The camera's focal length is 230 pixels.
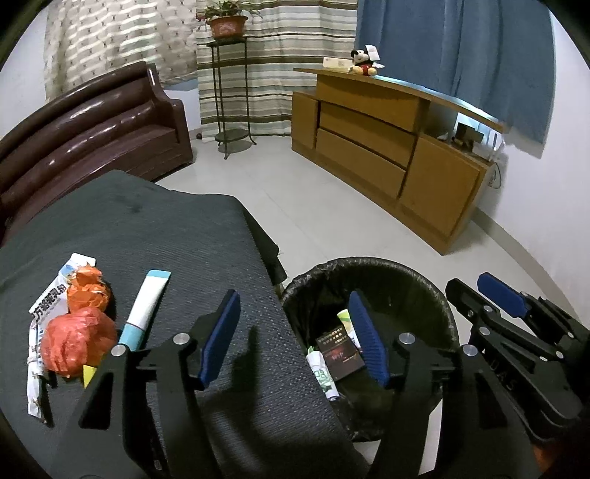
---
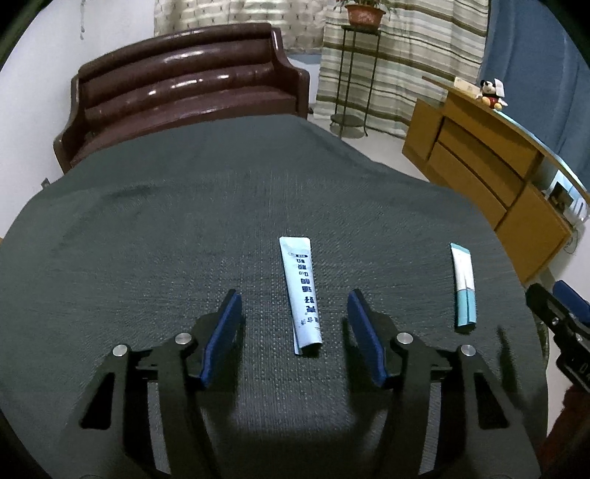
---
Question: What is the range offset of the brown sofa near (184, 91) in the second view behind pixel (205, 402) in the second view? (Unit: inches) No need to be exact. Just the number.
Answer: 47

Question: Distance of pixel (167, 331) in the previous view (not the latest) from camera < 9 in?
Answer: yes

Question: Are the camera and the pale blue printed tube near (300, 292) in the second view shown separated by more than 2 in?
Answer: yes

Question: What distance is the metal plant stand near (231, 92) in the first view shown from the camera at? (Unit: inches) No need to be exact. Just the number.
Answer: 61

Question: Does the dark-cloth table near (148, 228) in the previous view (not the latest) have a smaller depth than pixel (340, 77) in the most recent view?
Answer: yes

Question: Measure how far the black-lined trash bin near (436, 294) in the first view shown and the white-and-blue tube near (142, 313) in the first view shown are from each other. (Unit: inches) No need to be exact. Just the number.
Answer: 12

